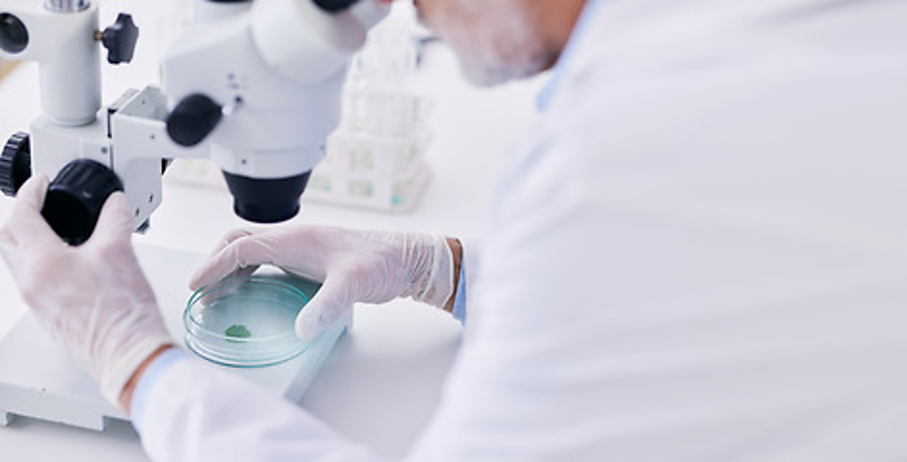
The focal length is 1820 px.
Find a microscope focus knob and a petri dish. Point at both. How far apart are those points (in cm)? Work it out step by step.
Microscope focus knob: pixel (77, 199), depth: about 126.5 cm
Petri dish: pixel (245, 322), depth: about 135.1 cm
Difference in the image plane: about 13.9 cm
Depth difference = 135.1 - 126.5 = 8.6 cm
Distance = sqrt(difference in the image plane^2 + depth difference^2) = sqrt(13.9^2 + 8.6^2) = 16.3 cm
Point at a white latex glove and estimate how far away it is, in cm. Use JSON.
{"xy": [339, 266], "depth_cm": 136.7}
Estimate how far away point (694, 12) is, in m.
1.007
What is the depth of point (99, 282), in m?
1.239
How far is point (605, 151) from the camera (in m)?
0.988
